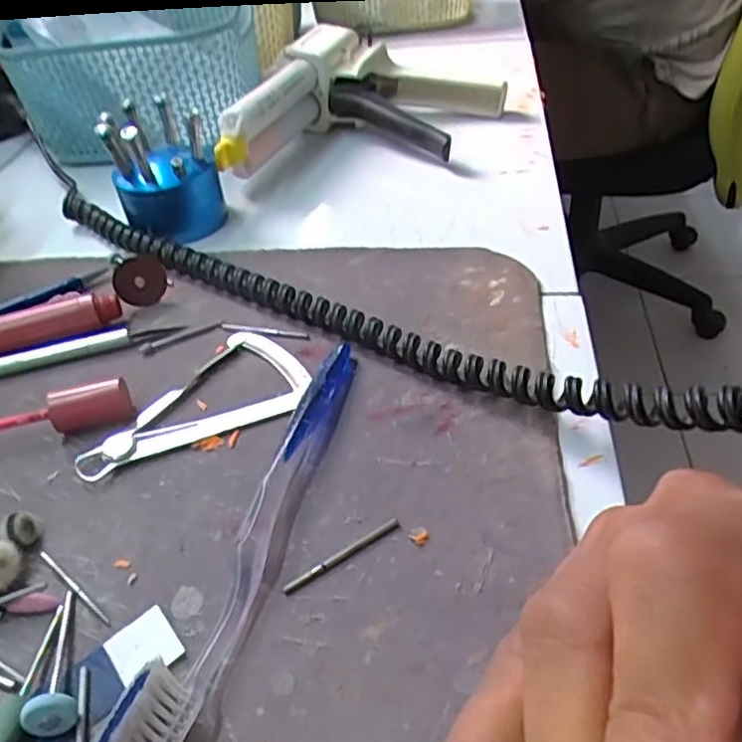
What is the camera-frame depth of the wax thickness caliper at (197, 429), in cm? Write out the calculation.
Edge pixels: (74, 461), (312, 376)
Actual span across the line of sight ~ 10.7 cm
Apparent span = sqrt((312 - 74)**2 + (461 - 376)**2) = 253 px
Focal length ~ 690 px
Depth = focal length * actual span / apparent span = 690 * 10.7 / 253 = 29.2 cm
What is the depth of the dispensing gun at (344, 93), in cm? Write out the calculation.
Edge pixels: (220, 115), (507, 91)
Actual span across the line of sight ~ 19.6 cm
Apparent span = sqrt((507 - 220)**2 + (115 - 91)**2) = 288 px
Depth = focal length * actual span / apparent span = 690 * 19.6 / 288 = 47.0 cm
